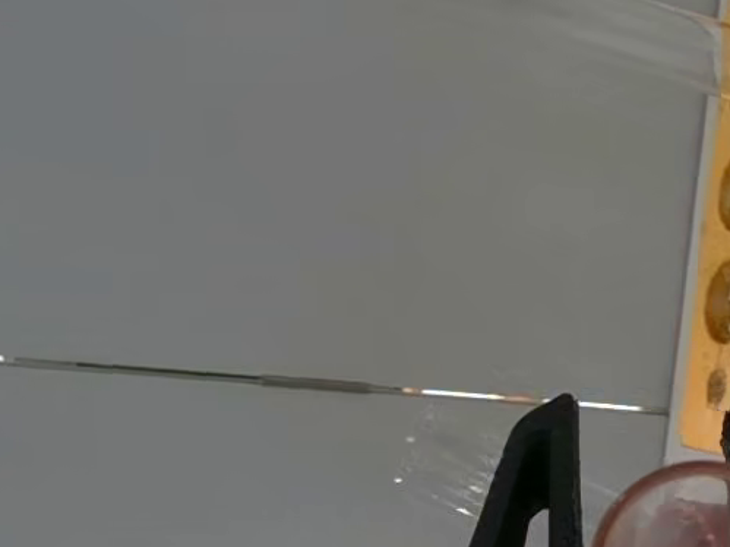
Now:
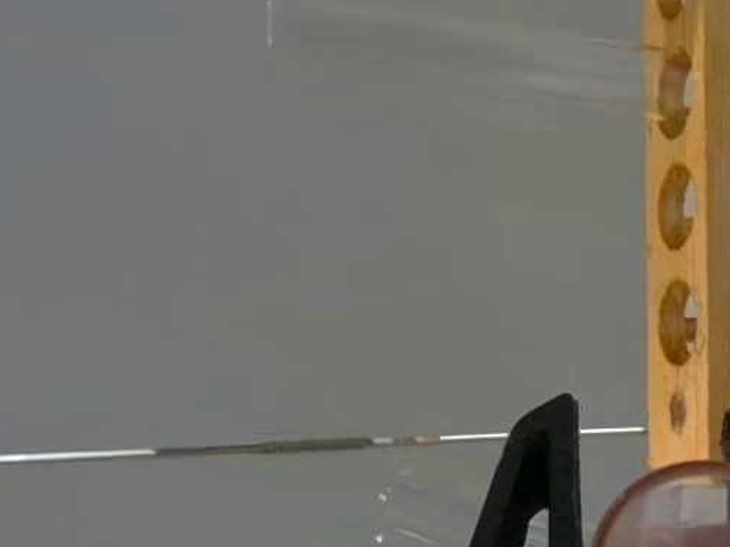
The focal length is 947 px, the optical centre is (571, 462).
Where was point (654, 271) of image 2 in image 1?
[704, 248]
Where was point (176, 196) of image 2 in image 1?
[212, 118]
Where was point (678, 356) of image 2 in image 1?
[720, 335]
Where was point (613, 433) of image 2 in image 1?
[615, 410]
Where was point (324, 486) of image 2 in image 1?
[325, 427]
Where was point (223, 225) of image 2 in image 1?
[256, 153]
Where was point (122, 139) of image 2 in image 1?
[164, 52]
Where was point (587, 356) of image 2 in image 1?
[599, 330]
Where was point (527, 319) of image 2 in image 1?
[545, 287]
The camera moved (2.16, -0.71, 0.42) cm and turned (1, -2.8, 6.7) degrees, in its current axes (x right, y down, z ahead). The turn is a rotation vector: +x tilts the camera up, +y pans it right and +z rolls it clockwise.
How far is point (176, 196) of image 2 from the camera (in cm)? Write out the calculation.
In image 1: (212, 118)
Lens distortion: small
Without the rotation = (212, 118) rotated by (-1, 2.8, -6.7) degrees = (230, 183)
Disparity in x = 230 - 176 = 54 px
Pixels from centre = 230 - 571 = -341 px
Depth = (focal length * move right - pixels from centre * move ahead) / disparity = (947 * 2.16 - (-341) * 0.42) / 54 = (2045.52 - (-143.22)) / 54 = 2188.74 / 54 = 40.5 cm
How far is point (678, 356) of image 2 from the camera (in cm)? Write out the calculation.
In image 1: (720, 335)
Lens distortion: small
Without the rotation = (720, 335) rotated by (-1, 2.8, -6.7) degrees = (752, 331)
Disparity in x = 752 - 678 = 74 px
Pixels from centre = 752 - 571 = 181 px
Depth = (focal length * move right - pixels from centre * move ahead) / disparity = (947 * 2.16 - 181 * 0.42) / 74 = (2045.52 - 76.02) / 74 = 1969.5 / 74 = 26.6 cm
